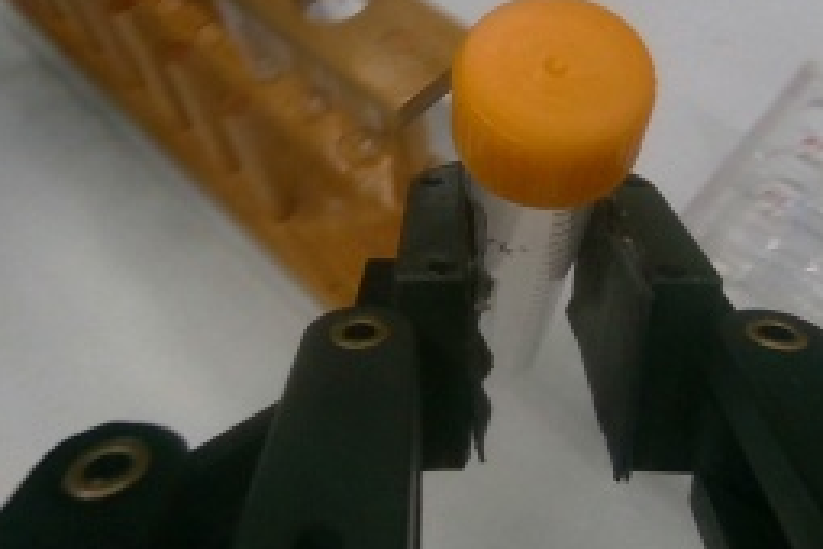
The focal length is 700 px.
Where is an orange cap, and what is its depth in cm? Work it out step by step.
Pixel: (556, 82)
Edges: (453, 101), (650, 101)
Apparent size = 650 − 453 = 197 px
True size ≈ 1.9 cm
Depth = focal length × true size / apparent size = 700 × 1.9 / 197 = 6.8 cm
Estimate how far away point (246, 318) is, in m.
0.238
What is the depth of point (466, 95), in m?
0.069
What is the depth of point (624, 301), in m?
0.080
